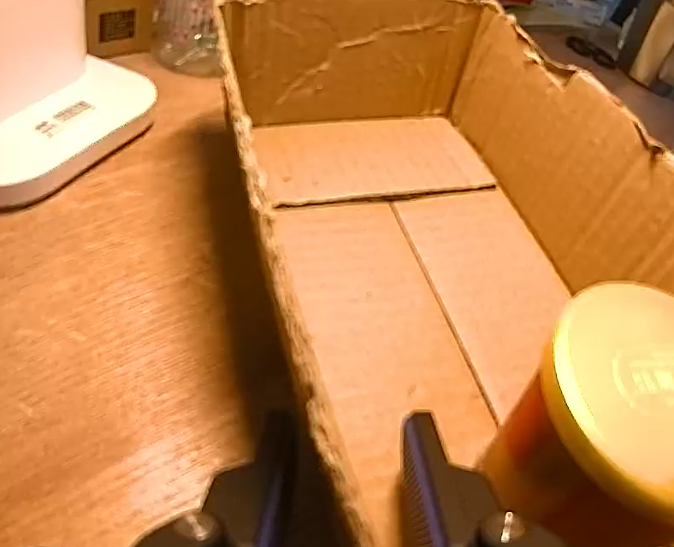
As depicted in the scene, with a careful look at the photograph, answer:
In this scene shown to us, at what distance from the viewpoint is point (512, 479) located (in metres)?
0.10

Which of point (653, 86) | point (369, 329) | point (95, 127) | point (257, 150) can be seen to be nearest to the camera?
point (369, 329)

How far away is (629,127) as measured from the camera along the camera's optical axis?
15.2 cm

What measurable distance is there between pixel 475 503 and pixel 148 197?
0.15 metres

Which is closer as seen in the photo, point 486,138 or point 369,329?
point 369,329

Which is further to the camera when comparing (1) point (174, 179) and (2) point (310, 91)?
(2) point (310, 91)

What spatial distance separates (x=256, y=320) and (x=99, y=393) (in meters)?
0.05

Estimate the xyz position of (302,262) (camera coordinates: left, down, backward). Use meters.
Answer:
(0.012, -0.004, -0.179)

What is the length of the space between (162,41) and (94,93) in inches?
2.45

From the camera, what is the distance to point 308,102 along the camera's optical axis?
0.736 ft

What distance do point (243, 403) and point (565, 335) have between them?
8.7cm

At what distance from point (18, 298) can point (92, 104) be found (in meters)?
0.10

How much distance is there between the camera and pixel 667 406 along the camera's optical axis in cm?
8.1

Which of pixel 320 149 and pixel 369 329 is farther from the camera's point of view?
pixel 320 149

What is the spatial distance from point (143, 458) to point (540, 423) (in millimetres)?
95

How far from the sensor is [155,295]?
15.6cm

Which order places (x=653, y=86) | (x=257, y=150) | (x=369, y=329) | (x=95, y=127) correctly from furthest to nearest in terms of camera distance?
1. (x=653, y=86)
2. (x=257, y=150)
3. (x=95, y=127)
4. (x=369, y=329)

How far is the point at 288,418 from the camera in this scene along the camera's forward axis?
0.11 metres

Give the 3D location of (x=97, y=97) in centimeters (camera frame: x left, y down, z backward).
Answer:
(10.5, -7.8, -20.5)

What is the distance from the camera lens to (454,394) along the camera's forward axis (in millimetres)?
153

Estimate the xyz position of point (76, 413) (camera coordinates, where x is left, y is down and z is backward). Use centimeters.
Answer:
(7.0, 3.7, -12.4)

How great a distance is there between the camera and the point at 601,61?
0.46 meters

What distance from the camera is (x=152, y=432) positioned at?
127mm
